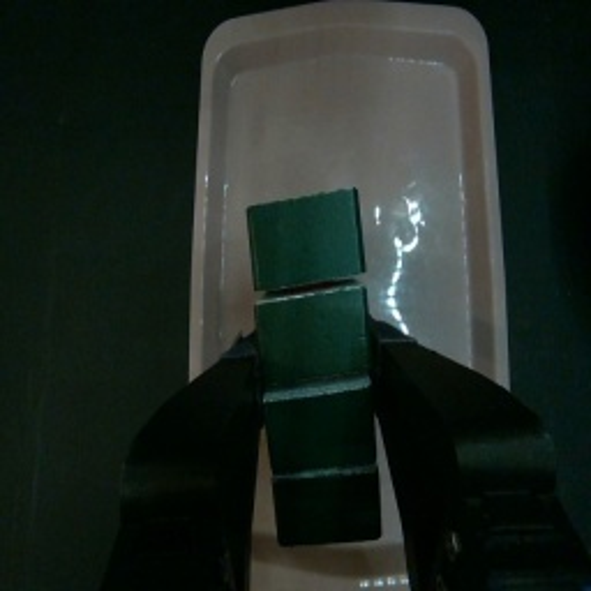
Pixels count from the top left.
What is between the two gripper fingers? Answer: Dark green blocks
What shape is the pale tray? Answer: Rectangular with rounded corners
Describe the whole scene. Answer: A black gripper holds a row of dark green blocks between its two fingers. Behind them is a shiny, pale pinkish tray on a dark surface. The lighting is dim, with a few bright reflections on the tray.
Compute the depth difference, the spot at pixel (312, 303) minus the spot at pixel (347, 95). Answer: Approx. -11.3 cm.
